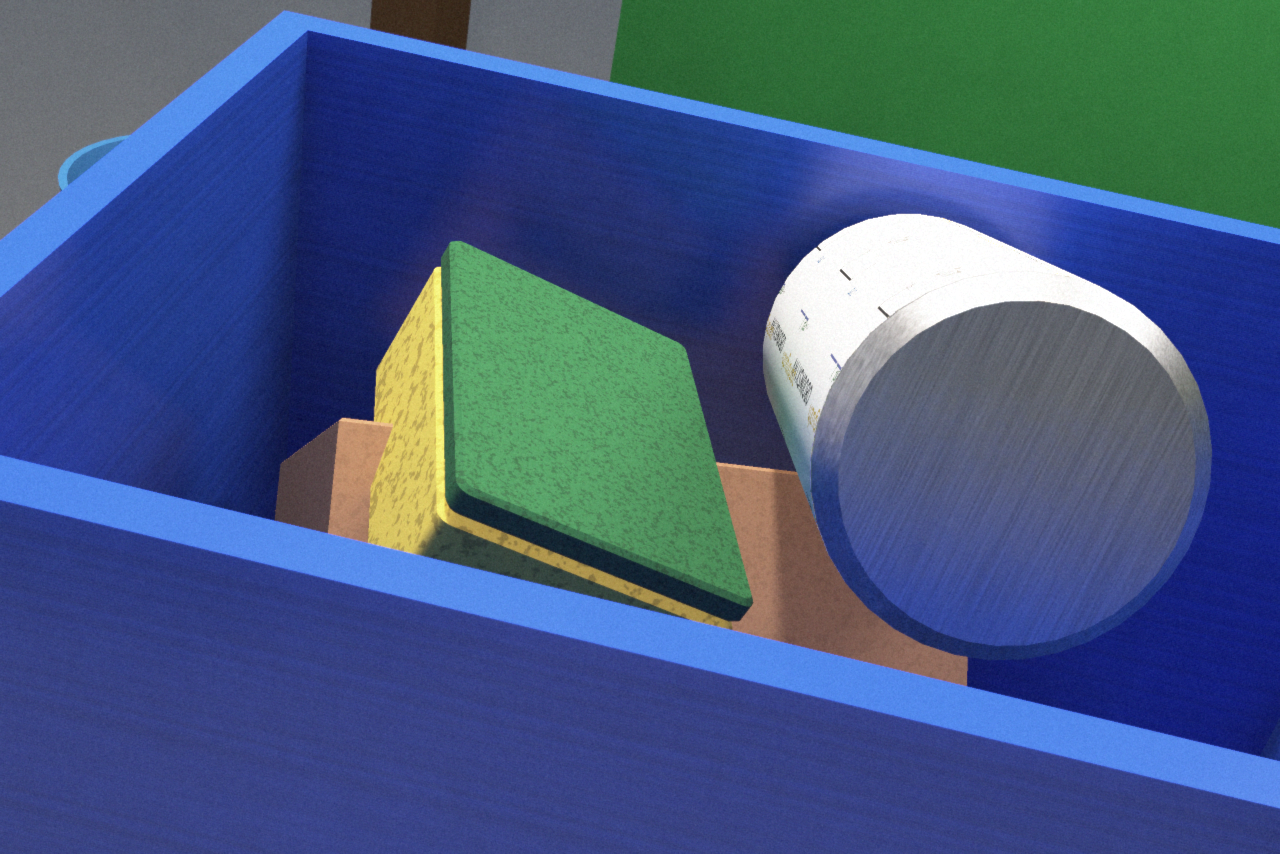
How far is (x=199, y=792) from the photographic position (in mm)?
234

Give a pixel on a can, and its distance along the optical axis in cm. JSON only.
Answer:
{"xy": [984, 437], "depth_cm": 25.4}

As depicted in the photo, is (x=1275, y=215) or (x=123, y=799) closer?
(x=123, y=799)

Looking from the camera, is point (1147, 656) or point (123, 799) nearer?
point (123, 799)

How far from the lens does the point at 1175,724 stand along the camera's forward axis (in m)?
0.435

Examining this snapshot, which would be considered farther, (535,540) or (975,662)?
(975,662)

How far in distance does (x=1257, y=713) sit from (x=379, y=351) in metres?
0.257

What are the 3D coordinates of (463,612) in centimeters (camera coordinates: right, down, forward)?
(-2.3, 2.4, 20.8)

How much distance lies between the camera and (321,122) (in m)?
0.385

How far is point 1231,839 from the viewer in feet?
0.673

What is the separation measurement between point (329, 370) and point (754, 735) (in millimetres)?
241

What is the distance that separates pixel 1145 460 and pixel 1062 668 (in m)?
0.190

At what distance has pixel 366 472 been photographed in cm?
31.5

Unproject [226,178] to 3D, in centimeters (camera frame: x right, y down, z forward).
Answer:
(-9.0, -5.4, 34.2)

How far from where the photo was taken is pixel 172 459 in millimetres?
349

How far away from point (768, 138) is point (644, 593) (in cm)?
13.4

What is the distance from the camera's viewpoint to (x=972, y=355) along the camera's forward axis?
0.825 feet

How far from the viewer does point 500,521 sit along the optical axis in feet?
0.875
